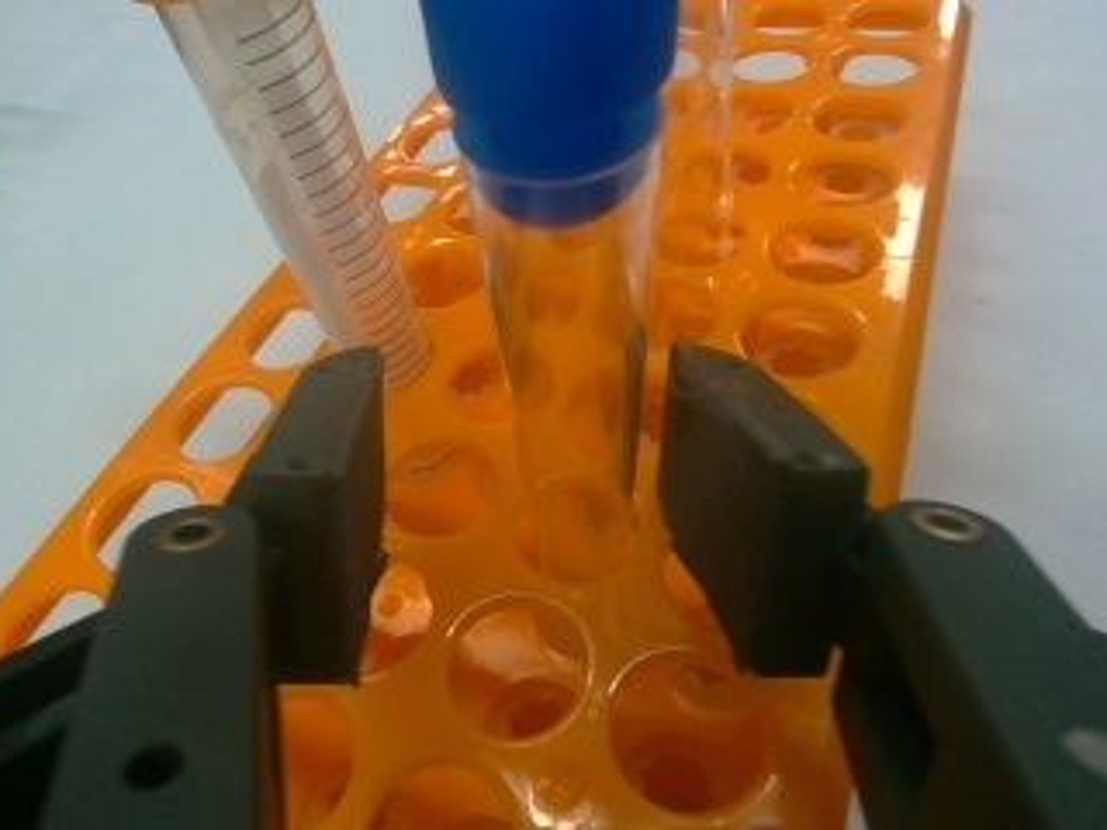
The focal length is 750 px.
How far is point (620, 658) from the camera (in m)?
0.094
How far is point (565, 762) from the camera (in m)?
0.088
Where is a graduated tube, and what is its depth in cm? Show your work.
Position in the image: (309, 191)
Edge pixels: (258, 202), (362, 147)
Size in pixels = √((362 − 258)² + (202 − 147)²) = 118 px
Real size ≈ 1.6 cm
Depth = focal length × real size ÷ size in pixels = 750 × 1.6 ÷ 118 = 10.2 cm
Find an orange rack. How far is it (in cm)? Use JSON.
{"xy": [807, 261], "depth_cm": 13.8}
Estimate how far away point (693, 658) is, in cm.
9.3
